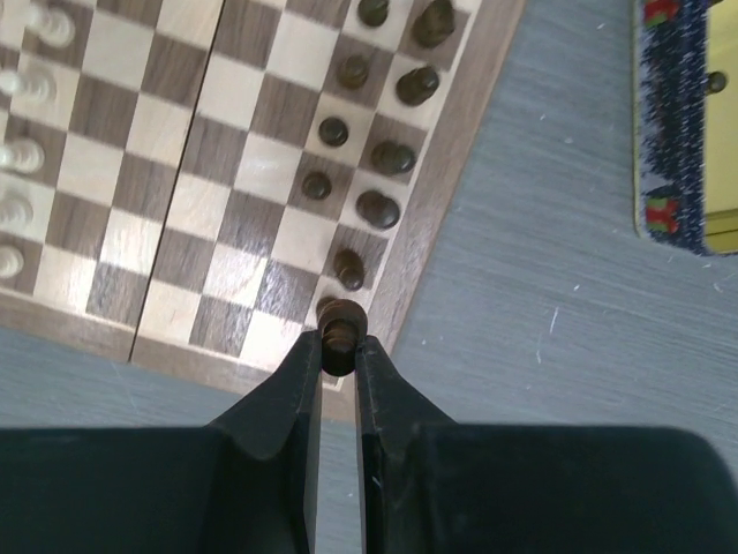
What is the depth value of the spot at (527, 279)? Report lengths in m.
0.319 meters
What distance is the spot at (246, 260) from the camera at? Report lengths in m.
0.273 meters
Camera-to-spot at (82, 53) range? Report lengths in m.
0.241 meters
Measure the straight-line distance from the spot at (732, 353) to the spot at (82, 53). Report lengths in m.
0.435 meters
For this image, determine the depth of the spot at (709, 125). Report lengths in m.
0.305 meters
